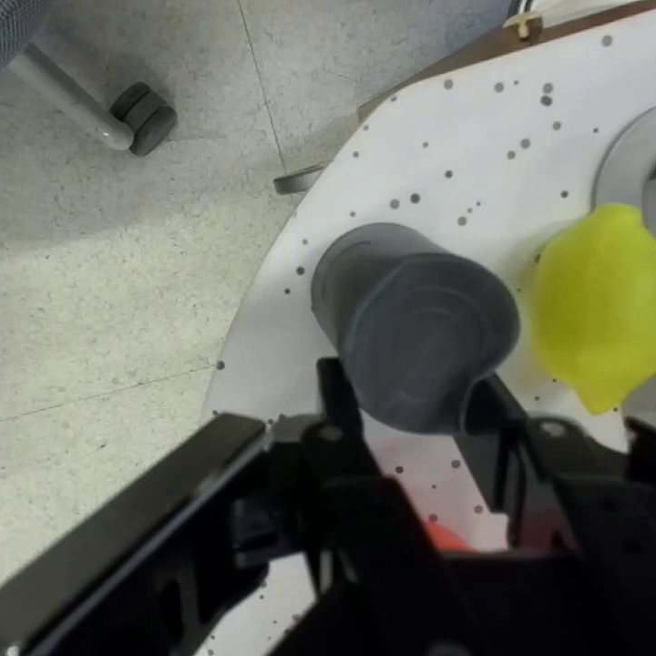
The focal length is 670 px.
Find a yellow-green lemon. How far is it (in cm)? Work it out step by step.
Location: (608, 311)
Edge pixels: (554, 236), (650, 376)
Span in pixels = sqrt((650 - 554)^2 + (376 - 236)^2) = 170 px
Real span: about 4.7 cm
Distance = focal length * real span / span in pixels = 670 * 4.7 / 170 = 18.5 cm
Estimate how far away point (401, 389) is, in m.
0.151
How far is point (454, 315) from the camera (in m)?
0.147
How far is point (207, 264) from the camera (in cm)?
80.0
